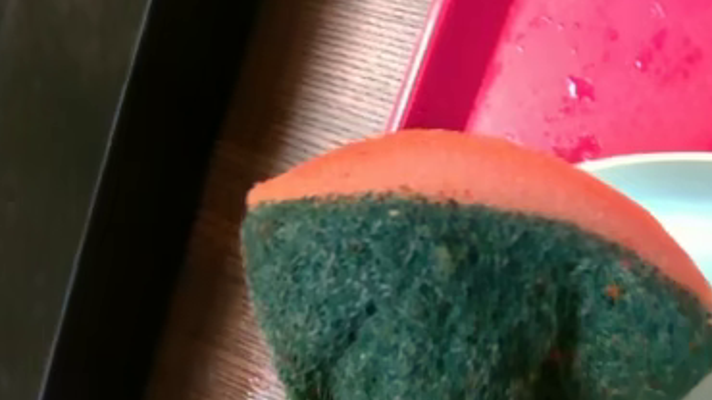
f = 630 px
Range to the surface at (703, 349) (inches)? The camera is 2.8 inches from the surface at (703, 349).
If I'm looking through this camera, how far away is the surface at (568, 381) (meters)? The surface at (568, 381) sits about 0.071 meters away.
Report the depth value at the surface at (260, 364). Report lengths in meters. Depth: 0.191 meters.
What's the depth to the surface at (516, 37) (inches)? I'd say 6.2 inches.
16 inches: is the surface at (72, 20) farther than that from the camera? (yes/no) no
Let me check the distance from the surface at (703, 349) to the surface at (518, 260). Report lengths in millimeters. About 27 millimeters.
